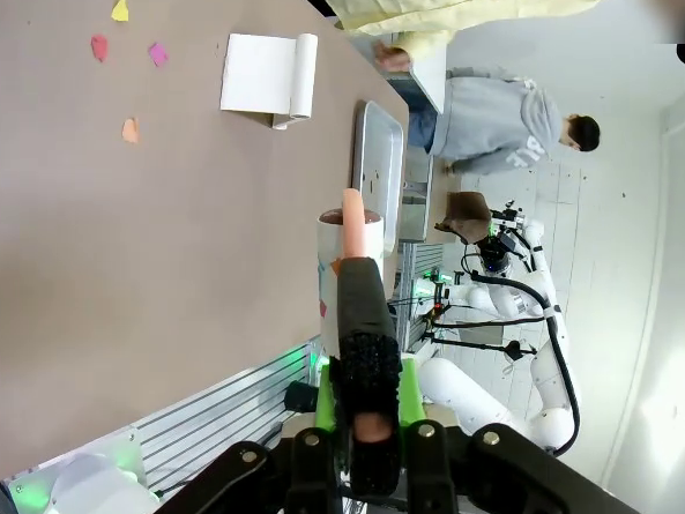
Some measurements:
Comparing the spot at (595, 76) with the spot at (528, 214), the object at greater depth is the spot at (528, 214).
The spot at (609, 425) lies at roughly 3.3 meters from the camera.
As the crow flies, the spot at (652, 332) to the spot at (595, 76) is 2.3 meters.
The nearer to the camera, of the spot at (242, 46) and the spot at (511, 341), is the spot at (242, 46).
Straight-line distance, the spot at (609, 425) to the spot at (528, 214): 2.3 meters.
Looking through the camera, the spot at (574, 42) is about 2.4 meters away.
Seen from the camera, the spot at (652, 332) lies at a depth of 3.0 meters.
